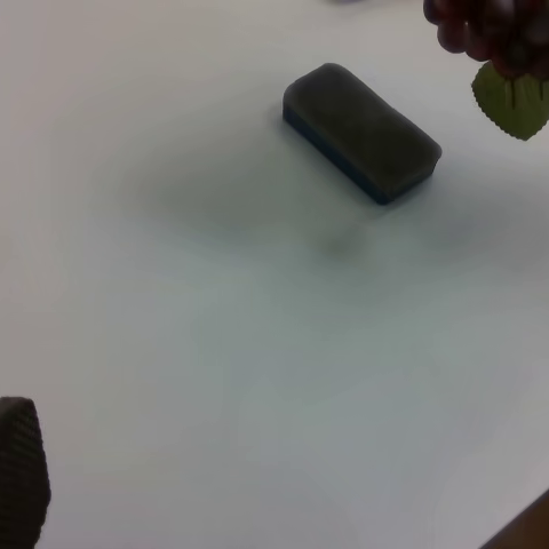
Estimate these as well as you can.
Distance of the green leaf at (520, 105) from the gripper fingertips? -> 11.6 inches
